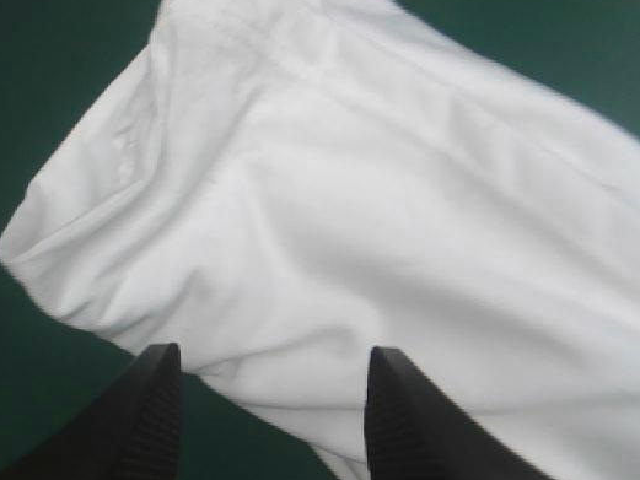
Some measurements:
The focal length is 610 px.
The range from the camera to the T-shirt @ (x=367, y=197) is 0.230 m.
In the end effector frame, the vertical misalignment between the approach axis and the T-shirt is 0.003 m up.
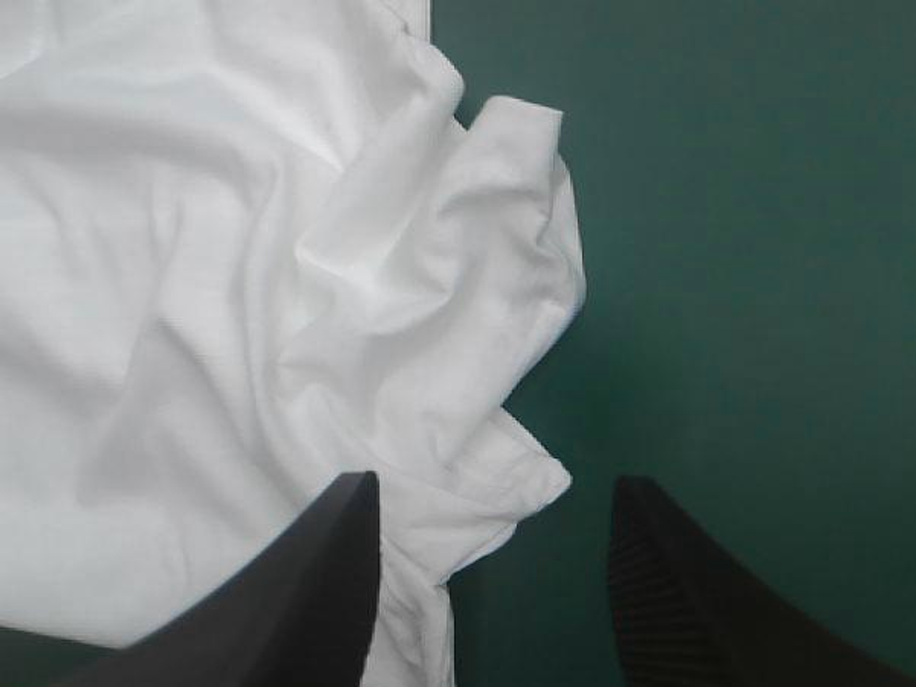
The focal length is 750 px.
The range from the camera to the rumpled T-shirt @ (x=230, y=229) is 0.298 m.
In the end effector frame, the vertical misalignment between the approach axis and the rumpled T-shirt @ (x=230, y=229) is 0.005 m up.
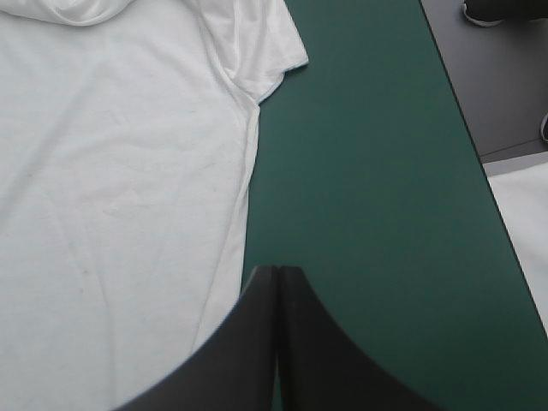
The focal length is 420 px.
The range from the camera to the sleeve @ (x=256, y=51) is 0.391 m.
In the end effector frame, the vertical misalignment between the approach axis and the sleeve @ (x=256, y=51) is 0.051 m up.
